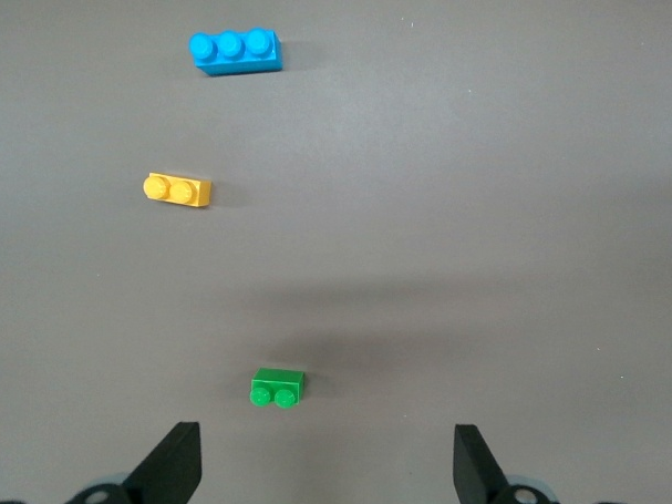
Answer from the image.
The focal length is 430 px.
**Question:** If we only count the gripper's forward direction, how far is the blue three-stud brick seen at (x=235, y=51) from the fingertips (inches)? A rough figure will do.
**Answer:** 13 in forward.

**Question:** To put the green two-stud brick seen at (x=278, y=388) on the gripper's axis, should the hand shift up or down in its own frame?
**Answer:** In the gripper's own frame, the vertical direction toward the green two-stud brick seen at (x=278, y=388) is down.

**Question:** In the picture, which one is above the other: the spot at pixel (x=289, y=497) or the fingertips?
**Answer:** In the picture, the fingertips are above the spot at pixel (x=289, y=497).

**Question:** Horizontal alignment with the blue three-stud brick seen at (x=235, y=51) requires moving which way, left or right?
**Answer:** Pretty sure it's left.

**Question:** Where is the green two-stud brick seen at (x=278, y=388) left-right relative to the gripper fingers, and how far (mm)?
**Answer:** Something like 91 mm to the left.

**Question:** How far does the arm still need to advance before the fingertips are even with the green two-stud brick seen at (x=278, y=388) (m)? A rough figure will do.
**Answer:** 0.38 m more.

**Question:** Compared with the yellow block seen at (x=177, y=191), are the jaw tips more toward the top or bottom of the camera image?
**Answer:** The jaw tips are closer to the bottom edge than the yellow block seen at (x=177, y=191).

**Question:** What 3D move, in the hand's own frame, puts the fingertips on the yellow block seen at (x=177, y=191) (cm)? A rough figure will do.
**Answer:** The hand-frame displacement from the fingertips to the yellow block seen at (x=177, y=191) is 20 cm to the left, 13 cm up and 35 cm forward.

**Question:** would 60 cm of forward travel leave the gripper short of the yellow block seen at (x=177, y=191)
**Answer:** no

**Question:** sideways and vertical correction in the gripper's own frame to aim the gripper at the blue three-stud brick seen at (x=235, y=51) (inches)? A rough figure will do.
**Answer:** Move 5 in to the left and 11 in up.

